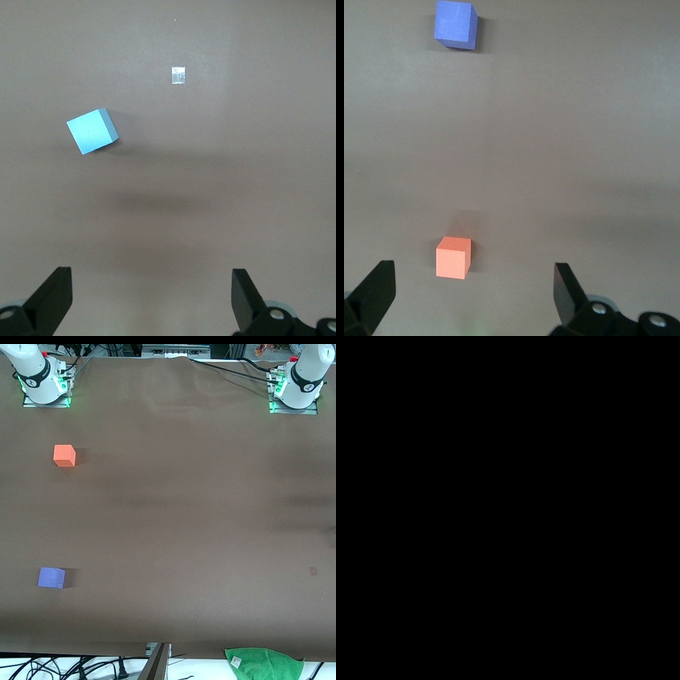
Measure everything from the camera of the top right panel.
| nearer of the orange block @ (454, 258) and the purple block @ (455, 24) | the purple block |
| grip width for the orange block @ (454, 258) | 8 cm |
| d(the purple block @ (455, 24), the orange block @ (454, 258)) | 43 cm |
